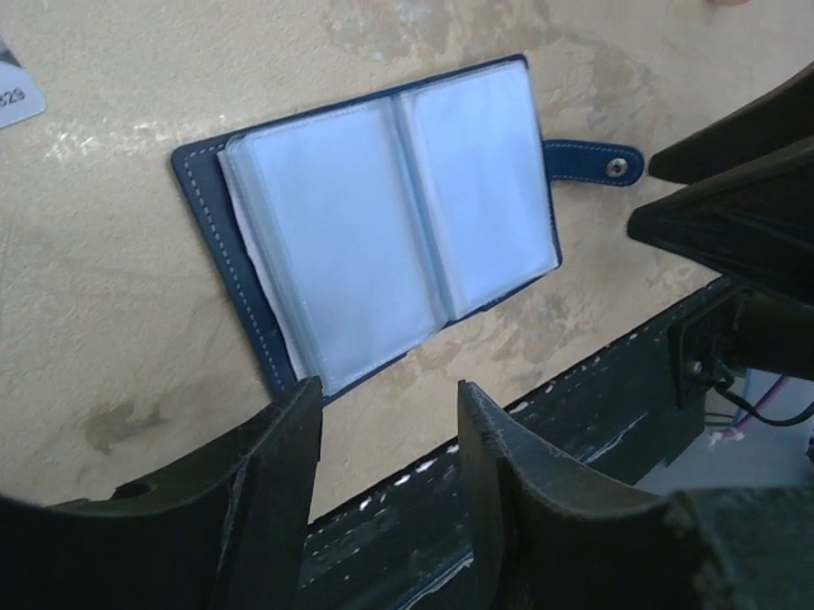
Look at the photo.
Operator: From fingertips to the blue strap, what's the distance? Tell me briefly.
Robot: Looks like 163 millimeters.
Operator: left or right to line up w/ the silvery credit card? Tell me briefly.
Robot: Looks like left.
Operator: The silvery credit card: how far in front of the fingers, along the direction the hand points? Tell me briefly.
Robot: 46 millimeters more.
